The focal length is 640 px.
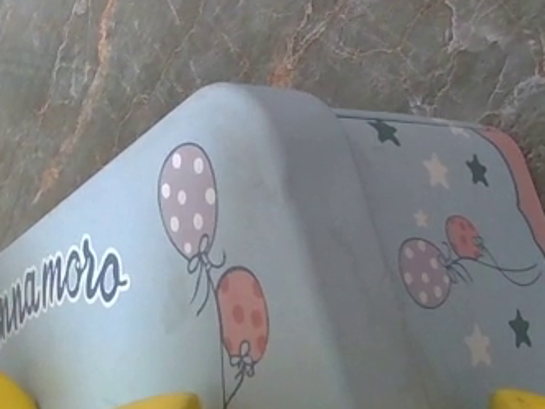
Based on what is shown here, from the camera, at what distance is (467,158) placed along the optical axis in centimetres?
12.0

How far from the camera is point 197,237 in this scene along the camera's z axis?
0.092 meters

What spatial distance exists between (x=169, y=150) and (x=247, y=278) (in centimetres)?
2.4

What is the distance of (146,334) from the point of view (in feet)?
0.336

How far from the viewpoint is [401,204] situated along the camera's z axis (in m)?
0.101

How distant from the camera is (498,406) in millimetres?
86

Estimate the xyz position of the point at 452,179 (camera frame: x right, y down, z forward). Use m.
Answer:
(0.032, -0.004, 0.113)

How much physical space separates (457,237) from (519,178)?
0.032 meters

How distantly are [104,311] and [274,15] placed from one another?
114 mm

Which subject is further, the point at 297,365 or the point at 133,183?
the point at 133,183

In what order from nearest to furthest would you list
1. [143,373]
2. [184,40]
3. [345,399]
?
[345,399]
[143,373]
[184,40]

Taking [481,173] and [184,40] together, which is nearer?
[481,173]

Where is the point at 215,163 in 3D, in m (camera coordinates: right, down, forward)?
(-0.008, -0.006, 0.088)

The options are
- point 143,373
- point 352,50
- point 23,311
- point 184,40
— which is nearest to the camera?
point 143,373

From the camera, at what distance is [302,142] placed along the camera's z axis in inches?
3.30

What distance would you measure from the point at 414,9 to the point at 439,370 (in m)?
0.098

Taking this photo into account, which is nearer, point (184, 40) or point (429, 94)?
point (429, 94)

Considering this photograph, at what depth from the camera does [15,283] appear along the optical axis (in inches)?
5.54

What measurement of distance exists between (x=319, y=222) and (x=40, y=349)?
0.078 metres

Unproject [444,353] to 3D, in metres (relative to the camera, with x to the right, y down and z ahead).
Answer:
(0.025, 0.021, 0.091)

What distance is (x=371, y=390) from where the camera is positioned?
75mm

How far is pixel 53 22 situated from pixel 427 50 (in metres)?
0.216

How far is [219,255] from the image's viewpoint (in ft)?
0.289
